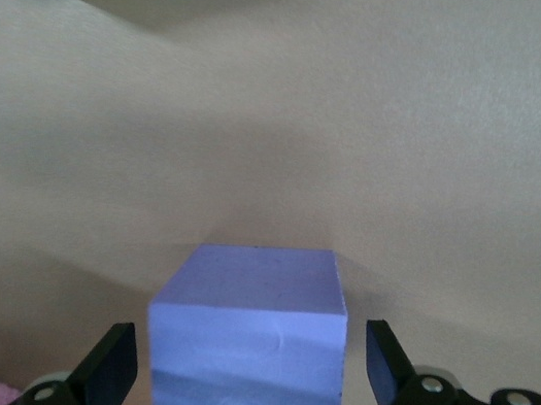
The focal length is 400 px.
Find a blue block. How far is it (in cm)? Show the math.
Location: (248, 321)
Opposite edges: (150, 337), (345, 337)
Size in the image = 345 - 150 = 195 px
Actual size ≈ 5.8 cm
Depth = focal length * actual size / size in the image = 400 * 5.8 / 195 = 11.9 cm
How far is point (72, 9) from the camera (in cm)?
16.5
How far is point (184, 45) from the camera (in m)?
0.163
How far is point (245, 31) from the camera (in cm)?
16.1
